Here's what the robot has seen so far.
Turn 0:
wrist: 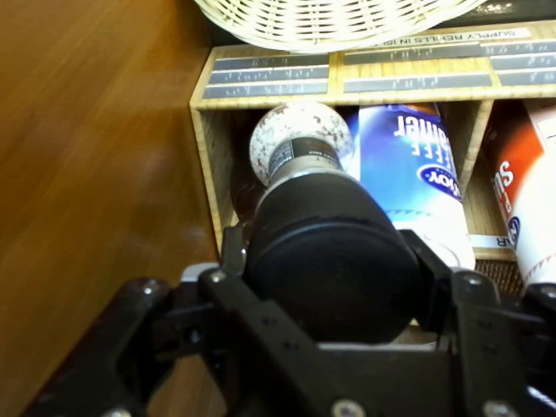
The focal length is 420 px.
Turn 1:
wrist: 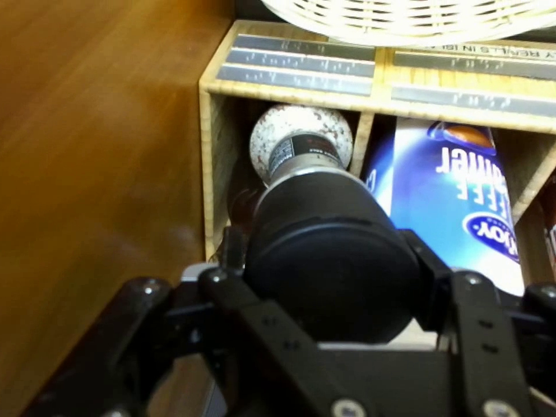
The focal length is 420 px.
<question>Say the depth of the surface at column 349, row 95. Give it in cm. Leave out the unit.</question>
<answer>23.5</answer>
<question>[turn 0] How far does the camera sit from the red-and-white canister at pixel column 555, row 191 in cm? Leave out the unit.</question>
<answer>24.7</answer>
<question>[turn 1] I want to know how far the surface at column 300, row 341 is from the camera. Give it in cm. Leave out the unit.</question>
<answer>8.9</answer>
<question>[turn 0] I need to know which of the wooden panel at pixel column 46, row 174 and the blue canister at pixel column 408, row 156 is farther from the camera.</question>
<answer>blue canister</answer>
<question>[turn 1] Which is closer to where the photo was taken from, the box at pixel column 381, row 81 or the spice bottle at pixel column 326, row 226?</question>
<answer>spice bottle</answer>
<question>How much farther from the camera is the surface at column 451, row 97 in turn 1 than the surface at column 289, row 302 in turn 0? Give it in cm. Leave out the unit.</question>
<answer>8.9</answer>
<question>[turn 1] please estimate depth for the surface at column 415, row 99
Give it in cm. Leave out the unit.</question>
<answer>23.0</answer>
